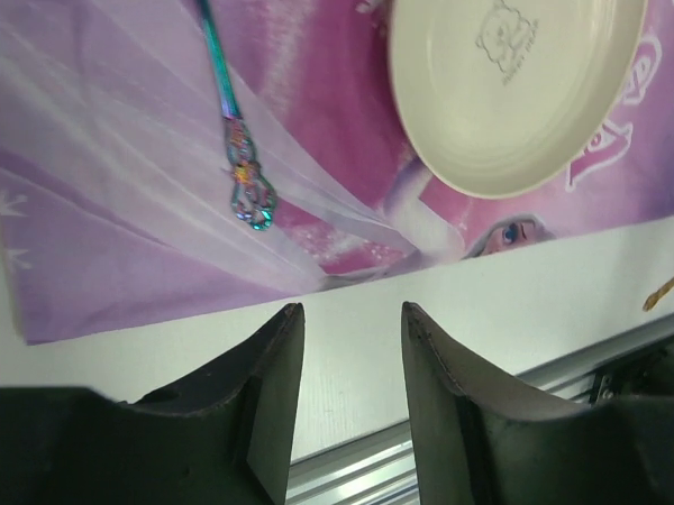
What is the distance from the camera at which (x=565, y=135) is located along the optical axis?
317mm

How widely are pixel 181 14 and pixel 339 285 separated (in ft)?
0.58

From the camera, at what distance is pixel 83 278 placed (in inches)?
8.88

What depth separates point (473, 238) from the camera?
1.077ft

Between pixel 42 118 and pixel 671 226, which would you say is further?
pixel 671 226

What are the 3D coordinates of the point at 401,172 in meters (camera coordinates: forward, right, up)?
(0.282, 0.042, 0.052)

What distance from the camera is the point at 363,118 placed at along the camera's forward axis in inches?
10.12

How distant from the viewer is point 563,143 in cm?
31.6

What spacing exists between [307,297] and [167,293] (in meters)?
0.09

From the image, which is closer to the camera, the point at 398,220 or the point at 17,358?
the point at 17,358

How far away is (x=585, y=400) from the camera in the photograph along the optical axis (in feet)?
1.70

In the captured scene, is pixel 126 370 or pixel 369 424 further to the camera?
pixel 369 424

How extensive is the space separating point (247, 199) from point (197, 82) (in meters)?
0.06

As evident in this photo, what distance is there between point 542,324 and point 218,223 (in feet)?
1.09

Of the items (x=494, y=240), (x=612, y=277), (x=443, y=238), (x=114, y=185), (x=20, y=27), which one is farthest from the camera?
(x=612, y=277)

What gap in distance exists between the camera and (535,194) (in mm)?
342

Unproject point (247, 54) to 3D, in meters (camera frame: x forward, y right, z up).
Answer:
(0.218, -0.044, 0.098)

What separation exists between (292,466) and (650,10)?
1.449ft

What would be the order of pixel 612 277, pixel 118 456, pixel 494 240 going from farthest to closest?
pixel 612 277
pixel 494 240
pixel 118 456

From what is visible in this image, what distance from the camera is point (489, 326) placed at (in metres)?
0.39

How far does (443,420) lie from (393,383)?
0.974ft

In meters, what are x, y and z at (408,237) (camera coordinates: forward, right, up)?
(0.303, 0.049, 0.011)

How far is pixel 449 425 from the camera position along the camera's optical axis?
2.79 inches
